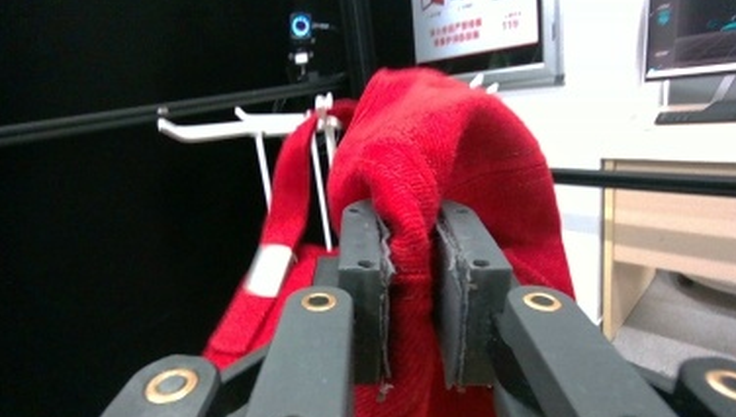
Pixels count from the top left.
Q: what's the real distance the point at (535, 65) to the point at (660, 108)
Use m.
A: 0.573 meters.
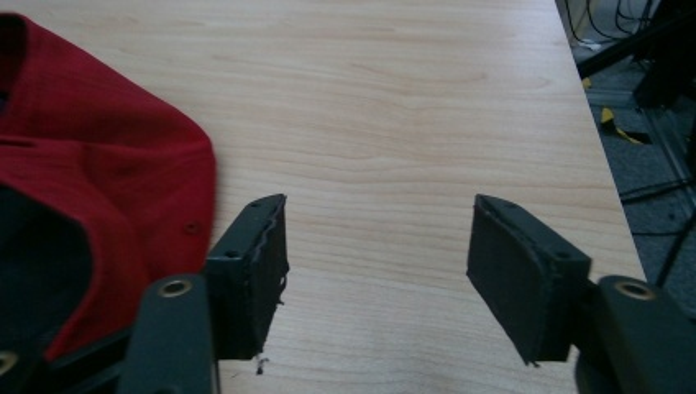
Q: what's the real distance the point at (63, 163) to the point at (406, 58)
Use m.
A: 0.227 meters.
